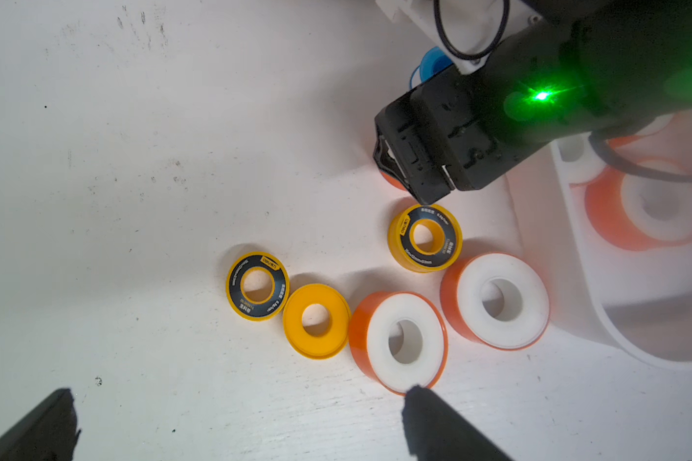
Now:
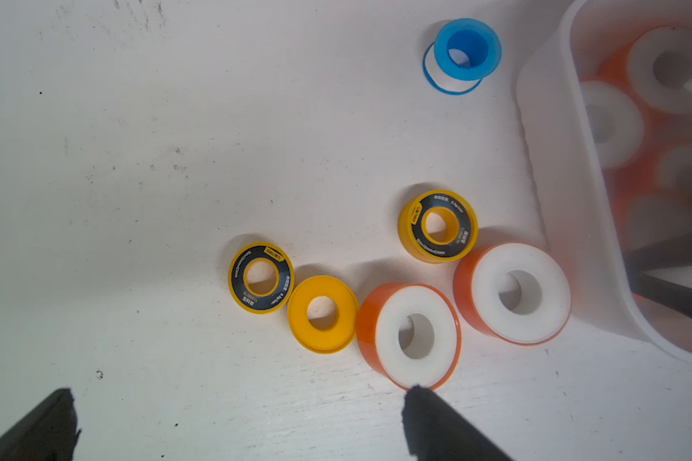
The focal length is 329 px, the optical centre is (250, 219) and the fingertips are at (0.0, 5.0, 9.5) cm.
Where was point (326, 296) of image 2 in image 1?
[320, 303]
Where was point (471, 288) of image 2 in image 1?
[456, 296]
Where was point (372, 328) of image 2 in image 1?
[363, 335]
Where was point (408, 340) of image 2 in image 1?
[397, 346]
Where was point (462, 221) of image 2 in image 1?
[448, 233]
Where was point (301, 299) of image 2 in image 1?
[295, 306]
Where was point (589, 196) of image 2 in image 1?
[561, 210]
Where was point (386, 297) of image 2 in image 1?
[377, 304]
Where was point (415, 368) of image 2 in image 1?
[405, 373]
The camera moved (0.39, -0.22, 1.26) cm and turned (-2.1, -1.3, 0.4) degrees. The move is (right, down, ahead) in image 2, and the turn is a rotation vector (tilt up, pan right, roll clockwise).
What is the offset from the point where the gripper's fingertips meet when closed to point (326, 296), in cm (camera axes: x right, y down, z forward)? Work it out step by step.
Same point in image 1: (320, 303)
Lens distortion: small
Corrected for the turn = (320, 303) rotated by (2.1, 1.3, -0.4) degrees = (328, 290)
Disparity in y = 290 - 296 = -6 px, too small to triangulate
Depth ≈ 26.0 cm
Right of the camera ≈ 6.0 cm
Down from the camera ≈ 5.7 cm
From the fingertips = (right, down, depth) - fingertips = (6.0, 5.7, 26.0) - (0.0, 5.0, 9.5) = (6.0, 0.7, 16.5) cm
Between the fingers? no
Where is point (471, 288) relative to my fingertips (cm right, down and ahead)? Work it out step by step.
Same point in image 1: (456, 296)
Lens distortion: small
Corrected for the turn = (456, 296) rotated by (2.1, 1.3, -0.4) degrees = (465, 283)
Disparity in x = 465 - 471 = -6 px, too small to triangulate
Depth ≈ 24.7 cm
Right of the camera ≈ 16.6 cm
Down from the camera ≈ 4.8 cm
From the fingertips = (right, down, depth) - fingertips = (16.6, 4.8, 24.7) - (0.0, 5.0, 9.5) = (16.6, -0.2, 15.2) cm
Between the fingers? no
